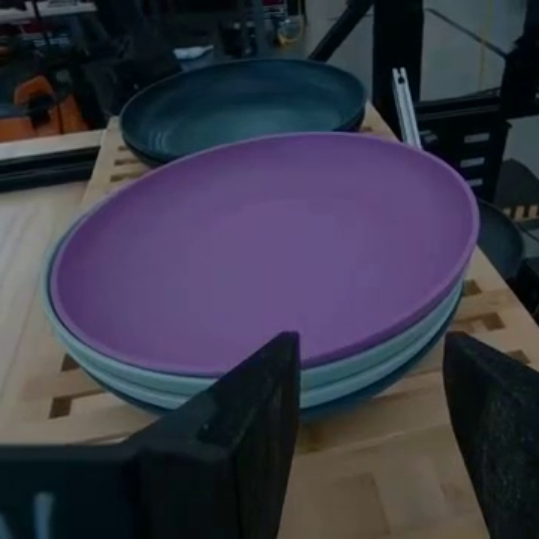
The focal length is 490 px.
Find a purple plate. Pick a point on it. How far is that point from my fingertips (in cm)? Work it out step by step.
Where the fingertips would meet: pixel (380, 359), depth ≈ 11.0 cm
Purple plate: pixel (297, 232), depth ≈ 27.4 cm
Forward = object depth − fingertip depth = 27.4 − 11.0 = 16.4 cm
Right of the fingertips ≈ -3.2 cm
Down from the fingertips ≈ -4.3 cm
Distance = √(forward² + right² + down²) = √(16.4² + (-3.2)² + (-4.3)²) = 17.3 cm
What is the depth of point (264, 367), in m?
0.085
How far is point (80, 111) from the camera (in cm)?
238.6
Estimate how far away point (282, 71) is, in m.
0.455
